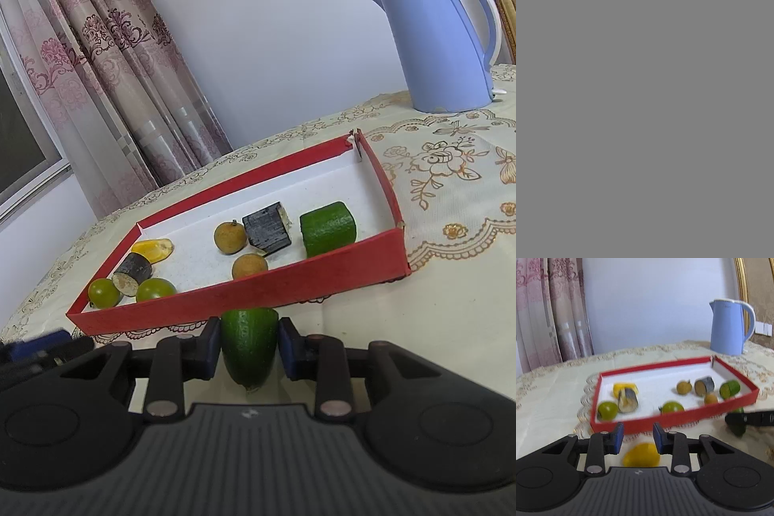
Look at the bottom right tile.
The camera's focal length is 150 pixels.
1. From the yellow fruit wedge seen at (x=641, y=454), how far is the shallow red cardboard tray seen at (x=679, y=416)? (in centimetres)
My estimate is 8.2 cm.
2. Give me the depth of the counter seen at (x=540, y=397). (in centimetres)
I'd estimate 33.3 cm.
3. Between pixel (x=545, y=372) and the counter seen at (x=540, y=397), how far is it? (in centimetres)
Approximately 21.4 cm.
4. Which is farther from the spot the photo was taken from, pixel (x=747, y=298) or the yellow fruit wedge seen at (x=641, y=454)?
That's pixel (x=747, y=298).
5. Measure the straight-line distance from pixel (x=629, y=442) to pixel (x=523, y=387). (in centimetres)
They're about 46.7 cm apart.
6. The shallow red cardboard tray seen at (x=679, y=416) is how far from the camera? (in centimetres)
The depth is 21.0 cm.
